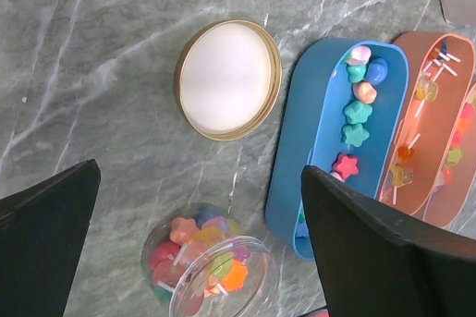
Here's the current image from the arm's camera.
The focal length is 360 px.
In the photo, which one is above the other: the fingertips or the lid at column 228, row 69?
The lid at column 228, row 69.

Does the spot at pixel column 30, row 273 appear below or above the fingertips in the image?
Below.

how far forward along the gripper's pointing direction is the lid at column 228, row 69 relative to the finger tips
0.115 metres.

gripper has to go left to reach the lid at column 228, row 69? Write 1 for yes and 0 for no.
0

